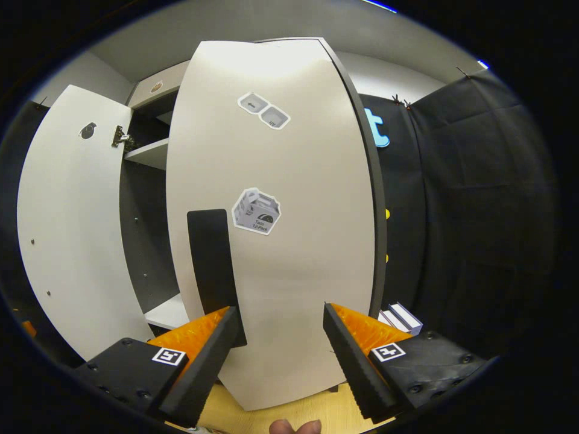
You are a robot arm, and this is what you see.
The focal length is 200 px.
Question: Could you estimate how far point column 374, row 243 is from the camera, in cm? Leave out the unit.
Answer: 24

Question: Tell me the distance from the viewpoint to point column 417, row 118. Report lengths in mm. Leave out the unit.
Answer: 864

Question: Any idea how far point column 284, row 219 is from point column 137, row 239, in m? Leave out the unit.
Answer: 0.39

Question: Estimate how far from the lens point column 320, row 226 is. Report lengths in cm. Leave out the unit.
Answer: 23

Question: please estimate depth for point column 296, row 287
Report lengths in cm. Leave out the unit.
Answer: 23

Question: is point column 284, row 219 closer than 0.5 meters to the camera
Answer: yes

